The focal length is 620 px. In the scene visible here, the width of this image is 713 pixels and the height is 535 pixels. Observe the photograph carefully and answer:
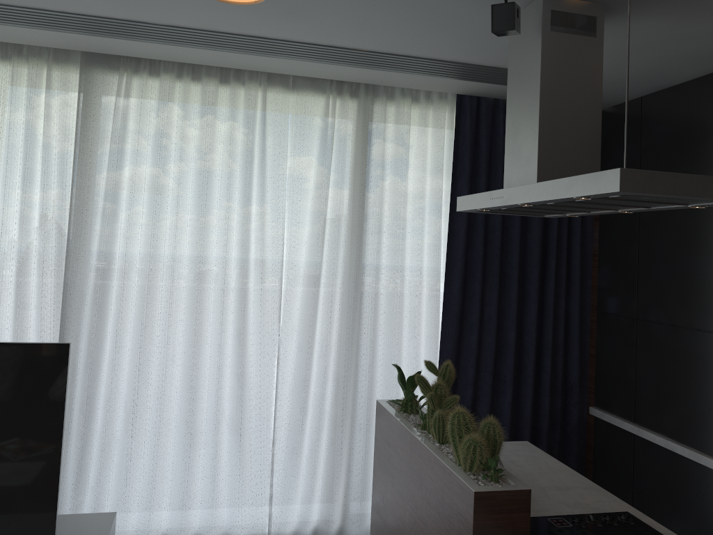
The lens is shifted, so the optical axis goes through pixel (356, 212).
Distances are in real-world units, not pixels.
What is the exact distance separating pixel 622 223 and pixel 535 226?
481 millimetres

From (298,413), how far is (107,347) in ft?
3.47

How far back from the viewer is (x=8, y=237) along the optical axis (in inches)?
122

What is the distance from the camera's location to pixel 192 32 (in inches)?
108

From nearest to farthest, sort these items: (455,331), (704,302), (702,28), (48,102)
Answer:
(702,28), (704,302), (48,102), (455,331)

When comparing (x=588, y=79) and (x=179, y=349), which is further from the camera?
(x=179, y=349)

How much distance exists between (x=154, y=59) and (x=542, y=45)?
2.07 m

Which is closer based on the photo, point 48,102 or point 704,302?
point 704,302

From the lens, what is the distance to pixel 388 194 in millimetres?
3583

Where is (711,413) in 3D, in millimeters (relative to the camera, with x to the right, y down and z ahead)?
(1627, 919, 2815)

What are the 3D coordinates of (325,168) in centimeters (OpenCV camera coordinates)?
(-17, -25, 340)

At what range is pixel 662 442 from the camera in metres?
3.06

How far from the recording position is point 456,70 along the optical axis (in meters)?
3.09

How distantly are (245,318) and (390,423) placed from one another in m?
1.11

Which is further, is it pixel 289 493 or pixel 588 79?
pixel 289 493

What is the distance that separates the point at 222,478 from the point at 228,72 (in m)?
2.19

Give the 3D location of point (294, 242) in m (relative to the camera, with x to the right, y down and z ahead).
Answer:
(-0.34, 0.17, 3.39)

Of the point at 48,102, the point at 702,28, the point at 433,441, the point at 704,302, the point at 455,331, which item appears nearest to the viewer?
the point at 433,441

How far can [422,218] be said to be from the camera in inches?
140

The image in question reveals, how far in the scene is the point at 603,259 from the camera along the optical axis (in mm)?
3658

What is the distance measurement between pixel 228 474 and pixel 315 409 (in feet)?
1.85

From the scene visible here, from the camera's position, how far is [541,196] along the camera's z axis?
1.91m

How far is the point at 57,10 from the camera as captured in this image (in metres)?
2.57
